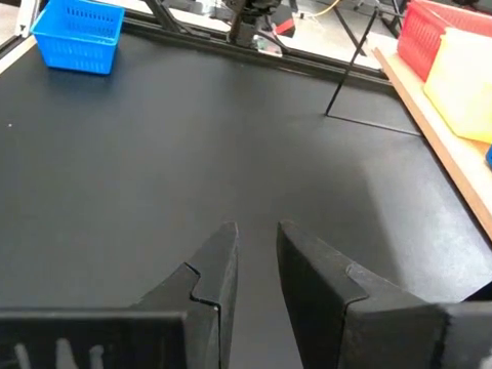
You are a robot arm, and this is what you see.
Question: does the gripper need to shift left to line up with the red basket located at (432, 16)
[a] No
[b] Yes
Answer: [a]

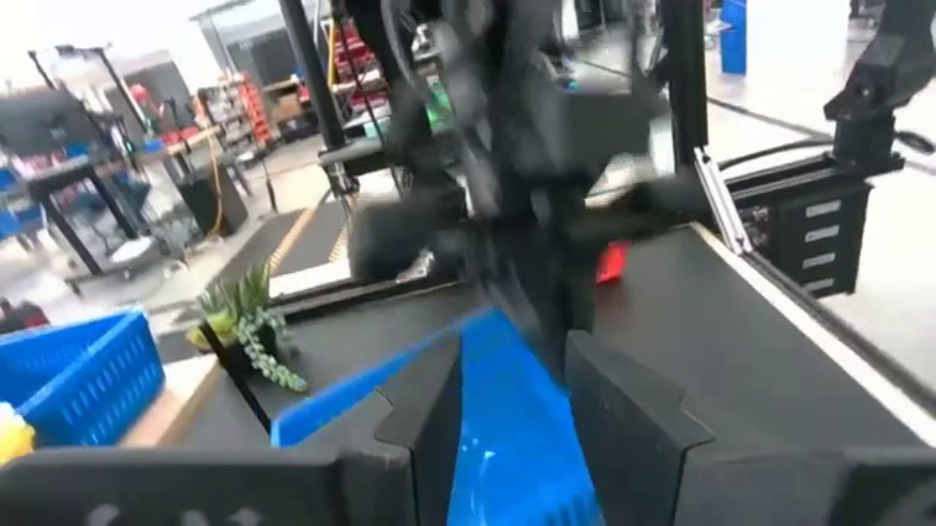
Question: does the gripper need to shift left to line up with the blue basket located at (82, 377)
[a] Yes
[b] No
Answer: [a]

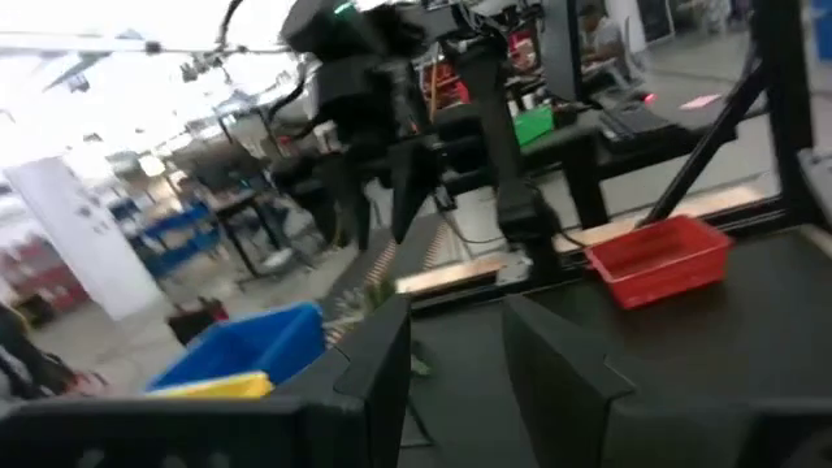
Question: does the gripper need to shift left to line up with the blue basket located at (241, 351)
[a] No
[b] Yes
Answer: [b]

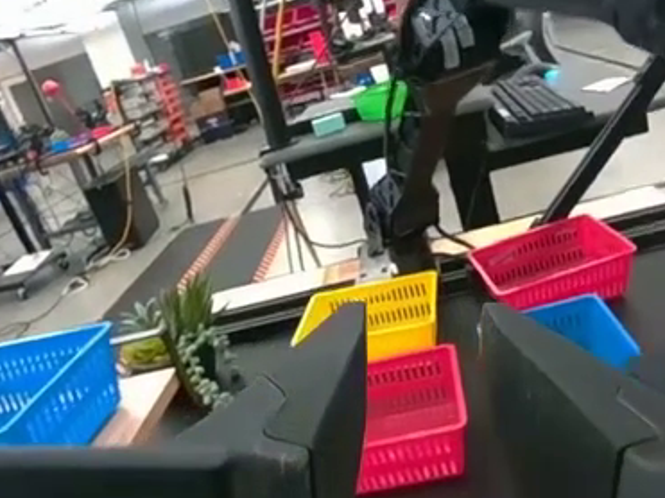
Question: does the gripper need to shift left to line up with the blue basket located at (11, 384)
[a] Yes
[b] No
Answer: [a]

